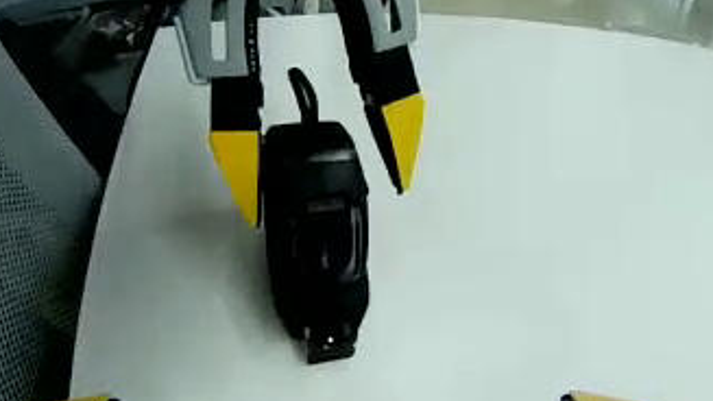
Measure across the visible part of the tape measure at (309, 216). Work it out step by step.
Physical size ≈ 4.9 cm
Edge pixels: (260, 216), (367, 216)
Size in the image = 367 - 260 = 107 px
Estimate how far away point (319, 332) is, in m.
0.206
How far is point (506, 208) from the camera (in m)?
0.303
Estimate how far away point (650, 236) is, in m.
0.289
